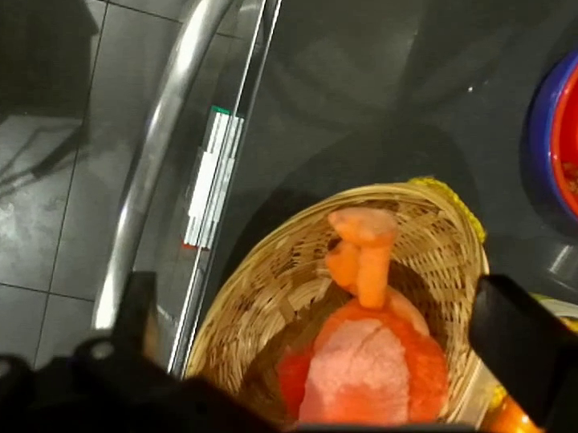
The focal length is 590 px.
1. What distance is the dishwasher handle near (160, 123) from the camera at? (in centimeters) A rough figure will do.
43 cm
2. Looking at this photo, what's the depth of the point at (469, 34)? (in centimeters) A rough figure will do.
39 cm
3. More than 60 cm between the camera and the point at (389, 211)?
nope
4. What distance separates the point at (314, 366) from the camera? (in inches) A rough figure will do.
13 in
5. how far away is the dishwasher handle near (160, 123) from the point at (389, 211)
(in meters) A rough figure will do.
0.19 m
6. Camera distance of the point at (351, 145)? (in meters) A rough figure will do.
0.39 m
